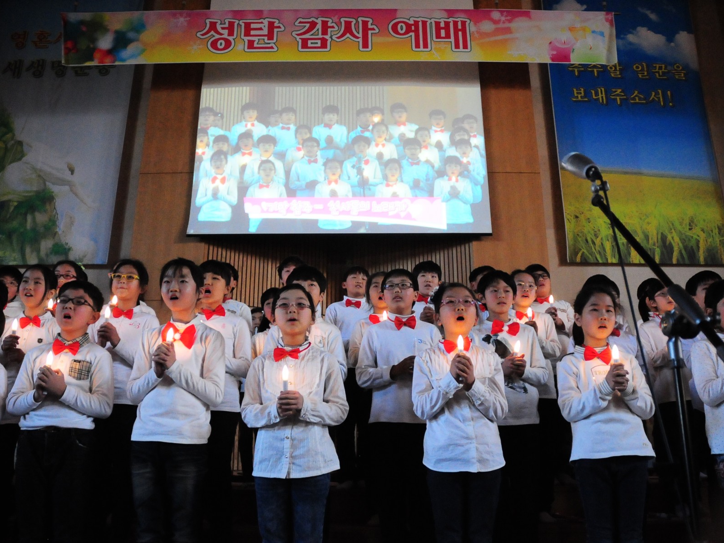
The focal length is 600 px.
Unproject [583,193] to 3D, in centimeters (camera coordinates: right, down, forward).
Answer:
(244, -86, 655)

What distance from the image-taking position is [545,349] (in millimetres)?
3773

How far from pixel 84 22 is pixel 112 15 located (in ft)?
1.02

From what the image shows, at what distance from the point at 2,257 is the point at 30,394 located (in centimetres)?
435

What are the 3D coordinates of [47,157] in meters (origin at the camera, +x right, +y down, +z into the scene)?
(-3.52, -1.28, 6.74)

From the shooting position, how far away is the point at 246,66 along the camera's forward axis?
22.2 feet

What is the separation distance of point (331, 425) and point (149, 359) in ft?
3.27

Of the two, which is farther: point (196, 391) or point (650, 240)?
point (650, 240)

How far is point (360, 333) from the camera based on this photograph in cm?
377

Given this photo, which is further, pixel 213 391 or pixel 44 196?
pixel 44 196

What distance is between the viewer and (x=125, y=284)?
12.1 ft

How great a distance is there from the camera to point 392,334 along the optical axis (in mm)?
3502

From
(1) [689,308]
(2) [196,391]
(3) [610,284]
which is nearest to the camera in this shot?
(1) [689,308]

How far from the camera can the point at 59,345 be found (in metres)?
2.99

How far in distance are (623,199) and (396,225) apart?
2.53m

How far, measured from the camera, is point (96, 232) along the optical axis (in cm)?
652

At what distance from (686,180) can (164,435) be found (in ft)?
20.2

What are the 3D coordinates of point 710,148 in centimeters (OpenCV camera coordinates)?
(395, -139, 672)

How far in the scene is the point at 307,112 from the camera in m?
6.57

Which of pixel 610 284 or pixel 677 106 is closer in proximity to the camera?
pixel 610 284

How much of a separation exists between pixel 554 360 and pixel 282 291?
2.00 meters

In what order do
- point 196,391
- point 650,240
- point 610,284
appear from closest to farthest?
point 196,391 < point 610,284 < point 650,240

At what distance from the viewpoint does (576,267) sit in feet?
20.9
